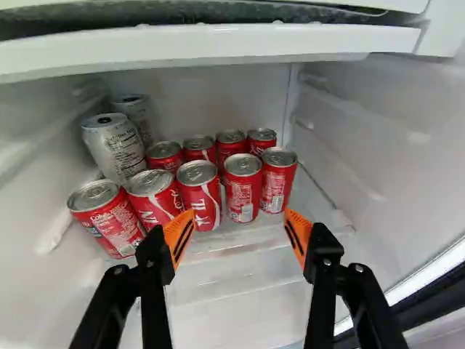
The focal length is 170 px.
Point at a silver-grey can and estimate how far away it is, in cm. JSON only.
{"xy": [110, 136], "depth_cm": 22.2}
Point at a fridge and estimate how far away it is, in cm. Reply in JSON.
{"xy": [356, 81], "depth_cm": 23.7}
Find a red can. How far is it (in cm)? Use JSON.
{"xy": [100, 206], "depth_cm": 18.5}
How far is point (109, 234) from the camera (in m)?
0.204
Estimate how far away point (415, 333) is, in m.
0.201
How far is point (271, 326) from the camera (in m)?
0.476
